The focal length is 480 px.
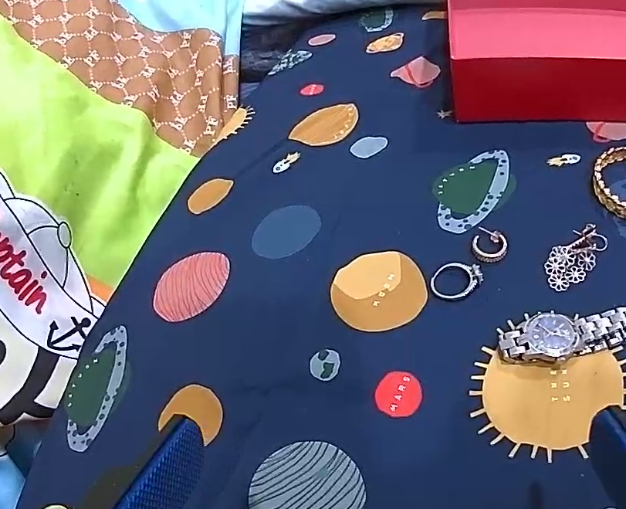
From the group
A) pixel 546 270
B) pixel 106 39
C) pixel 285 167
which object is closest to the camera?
pixel 546 270

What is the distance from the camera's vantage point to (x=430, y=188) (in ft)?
0.87

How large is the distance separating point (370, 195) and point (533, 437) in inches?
6.42

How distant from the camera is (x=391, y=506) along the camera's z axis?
15.5cm

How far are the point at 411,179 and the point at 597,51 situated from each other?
0.24 m

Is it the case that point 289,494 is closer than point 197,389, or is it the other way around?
point 289,494

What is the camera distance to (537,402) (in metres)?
0.17

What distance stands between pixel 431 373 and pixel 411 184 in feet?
0.40

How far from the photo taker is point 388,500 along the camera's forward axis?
0.513 ft

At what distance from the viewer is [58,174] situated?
32.2 centimetres

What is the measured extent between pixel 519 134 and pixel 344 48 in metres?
0.23

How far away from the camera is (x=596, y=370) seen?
0.542 feet

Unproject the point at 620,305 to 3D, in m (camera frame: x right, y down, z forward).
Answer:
(0.137, 0.022, 0.181)

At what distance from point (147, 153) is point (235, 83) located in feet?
0.43

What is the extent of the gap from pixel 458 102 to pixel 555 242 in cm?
12.1

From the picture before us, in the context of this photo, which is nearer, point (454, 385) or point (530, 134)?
point (454, 385)

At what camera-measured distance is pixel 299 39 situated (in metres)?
0.50

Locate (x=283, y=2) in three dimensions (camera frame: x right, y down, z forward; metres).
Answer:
(-0.043, -0.287, 0.491)

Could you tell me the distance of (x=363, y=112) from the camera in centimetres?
33.9

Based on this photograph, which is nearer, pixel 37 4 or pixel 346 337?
pixel 346 337

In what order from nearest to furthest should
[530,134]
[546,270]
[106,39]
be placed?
[546,270]
[530,134]
[106,39]

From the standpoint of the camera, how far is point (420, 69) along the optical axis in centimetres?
36.5

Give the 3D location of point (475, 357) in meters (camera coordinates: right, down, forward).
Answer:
(0.067, 0.043, 0.187)
